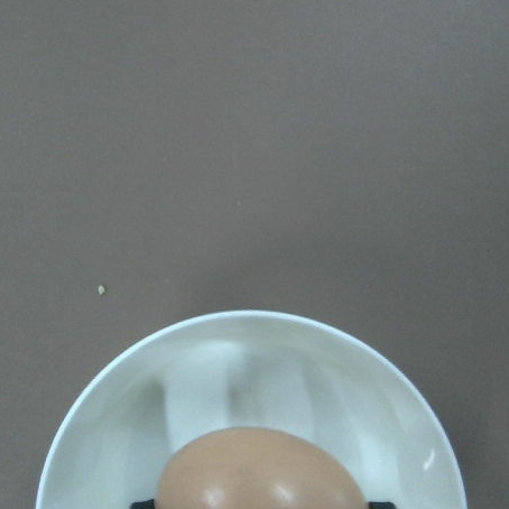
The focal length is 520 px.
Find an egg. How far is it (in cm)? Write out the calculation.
Location: (243, 466)
Edge pixels: (165, 468), (344, 468)
Size in pixels = 344 - 165 = 179 px
True size: about 5.2 cm
Depth = focal length * true size / size in pixels = 520 * 5.2 / 179 = 15.1 cm
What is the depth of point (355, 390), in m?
0.179
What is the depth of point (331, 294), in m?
0.199
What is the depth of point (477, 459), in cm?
19.3
